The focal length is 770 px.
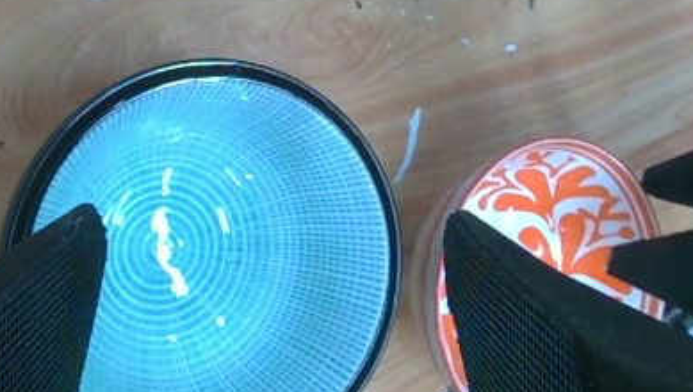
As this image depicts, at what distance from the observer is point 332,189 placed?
9.61 inches

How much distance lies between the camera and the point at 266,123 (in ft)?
0.759

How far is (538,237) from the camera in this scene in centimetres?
29.8

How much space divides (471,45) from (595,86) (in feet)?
0.259

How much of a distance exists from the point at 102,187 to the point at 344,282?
0.269 feet

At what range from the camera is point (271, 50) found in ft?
0.974

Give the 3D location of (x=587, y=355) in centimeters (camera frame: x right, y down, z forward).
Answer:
(2.5, 1.7, 8.5)

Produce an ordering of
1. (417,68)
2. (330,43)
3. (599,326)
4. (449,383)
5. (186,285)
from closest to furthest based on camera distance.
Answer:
1. (599,326)
2. (186,285)
3. (449,383)
4. (330,43)
5. (417,68)

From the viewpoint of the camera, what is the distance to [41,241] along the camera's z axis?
11.8 centimetres

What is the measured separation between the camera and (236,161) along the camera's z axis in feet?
0.784

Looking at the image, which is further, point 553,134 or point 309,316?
point 553,134

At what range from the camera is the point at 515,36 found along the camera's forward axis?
35.9 centimetres

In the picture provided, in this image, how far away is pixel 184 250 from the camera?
0.807 ft

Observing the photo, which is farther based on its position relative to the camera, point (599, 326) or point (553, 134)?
point (553, 134)

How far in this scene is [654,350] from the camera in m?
0.085

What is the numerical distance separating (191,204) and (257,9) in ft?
0.298

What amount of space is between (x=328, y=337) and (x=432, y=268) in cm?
6.5

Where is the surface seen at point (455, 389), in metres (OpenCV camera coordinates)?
(0.037, 0.068, 0.285)

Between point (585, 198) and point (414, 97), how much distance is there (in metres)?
0.080

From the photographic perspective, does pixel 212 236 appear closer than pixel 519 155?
Yes

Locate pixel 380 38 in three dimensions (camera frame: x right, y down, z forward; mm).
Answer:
(14, -66, 322)

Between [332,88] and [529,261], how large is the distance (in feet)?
0.672

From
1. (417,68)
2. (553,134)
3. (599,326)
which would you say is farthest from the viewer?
(553,134)
